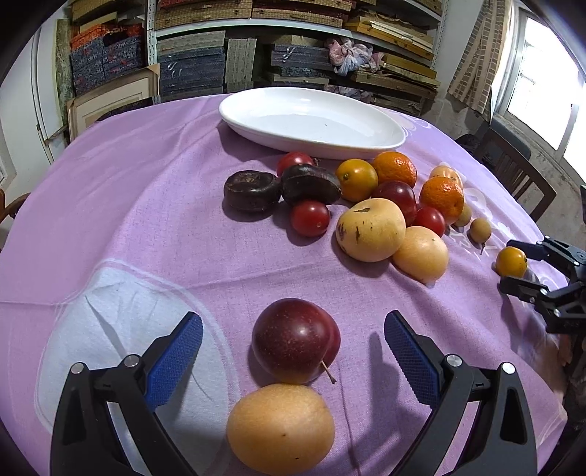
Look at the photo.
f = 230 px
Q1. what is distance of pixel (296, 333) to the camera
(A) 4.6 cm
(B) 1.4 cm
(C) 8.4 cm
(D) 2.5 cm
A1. (C) 8.4 cm

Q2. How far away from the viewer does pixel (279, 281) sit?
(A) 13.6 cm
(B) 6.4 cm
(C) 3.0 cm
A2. (A) 13.6 cm

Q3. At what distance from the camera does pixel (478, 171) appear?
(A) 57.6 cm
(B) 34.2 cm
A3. (B) 34.2 cm

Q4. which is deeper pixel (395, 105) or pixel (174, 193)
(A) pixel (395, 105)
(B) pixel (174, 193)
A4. (A) pixel (395, 105)

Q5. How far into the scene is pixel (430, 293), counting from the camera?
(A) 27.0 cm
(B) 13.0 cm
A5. (B) 13.0 cm

